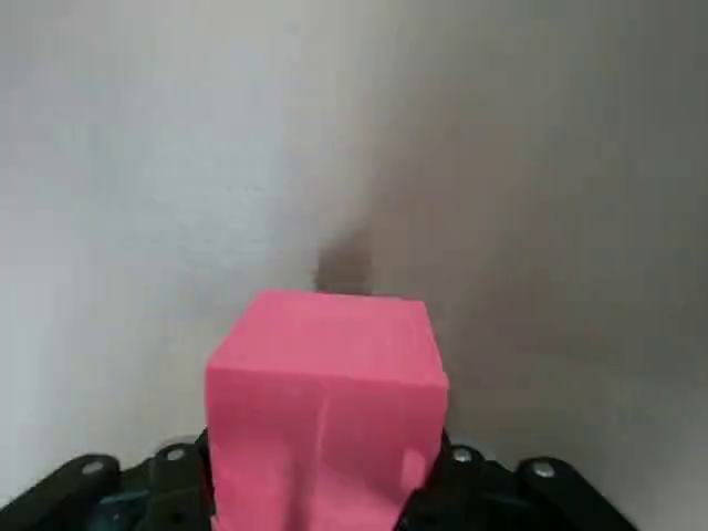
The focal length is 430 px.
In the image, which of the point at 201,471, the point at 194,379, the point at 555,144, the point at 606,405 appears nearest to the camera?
the point at 201,471

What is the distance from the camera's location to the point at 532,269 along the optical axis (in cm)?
18.1

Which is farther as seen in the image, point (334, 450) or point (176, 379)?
point (176, 379)

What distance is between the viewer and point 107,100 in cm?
18.5

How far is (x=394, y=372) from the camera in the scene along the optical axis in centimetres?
10.3

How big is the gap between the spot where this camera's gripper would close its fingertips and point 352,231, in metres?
0.075

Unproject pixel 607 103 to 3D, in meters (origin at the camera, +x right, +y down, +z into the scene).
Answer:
(0.094, -0.063, 0.158)

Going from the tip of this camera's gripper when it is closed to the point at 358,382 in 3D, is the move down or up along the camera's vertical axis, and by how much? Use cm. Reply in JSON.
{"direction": "up", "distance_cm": 2.5}

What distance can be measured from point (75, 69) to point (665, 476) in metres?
0.326

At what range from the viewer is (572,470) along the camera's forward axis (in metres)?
0.098

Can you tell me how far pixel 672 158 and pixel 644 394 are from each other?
0.338ft

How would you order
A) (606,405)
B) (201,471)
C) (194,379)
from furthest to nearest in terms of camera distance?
1. (194,379)
2. (606,405)
3. (201,471)

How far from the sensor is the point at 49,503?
0.087m

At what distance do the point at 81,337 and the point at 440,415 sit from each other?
209 mm

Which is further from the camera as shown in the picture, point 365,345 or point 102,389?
point 102,389

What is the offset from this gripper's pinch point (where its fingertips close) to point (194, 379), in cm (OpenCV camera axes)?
(-7.7, 0.6, 6.9)

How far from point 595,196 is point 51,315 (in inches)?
10.55

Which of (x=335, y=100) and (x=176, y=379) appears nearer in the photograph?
(x=335, y=100)

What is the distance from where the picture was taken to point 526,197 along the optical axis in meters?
0.173

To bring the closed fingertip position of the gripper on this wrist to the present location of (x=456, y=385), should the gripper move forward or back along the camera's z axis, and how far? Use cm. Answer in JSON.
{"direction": "forward", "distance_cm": 4.8}

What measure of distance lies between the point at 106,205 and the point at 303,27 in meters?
0.121

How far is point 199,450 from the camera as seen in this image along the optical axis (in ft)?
0.361

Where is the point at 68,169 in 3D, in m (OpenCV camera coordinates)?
(-0.134, -0.047, 0.198)

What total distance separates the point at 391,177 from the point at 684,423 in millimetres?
173

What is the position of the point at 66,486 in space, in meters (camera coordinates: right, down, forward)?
(-0.062, 0.046, 0.092)

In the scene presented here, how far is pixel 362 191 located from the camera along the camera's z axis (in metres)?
0.182

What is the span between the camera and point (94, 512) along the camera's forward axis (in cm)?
9.4
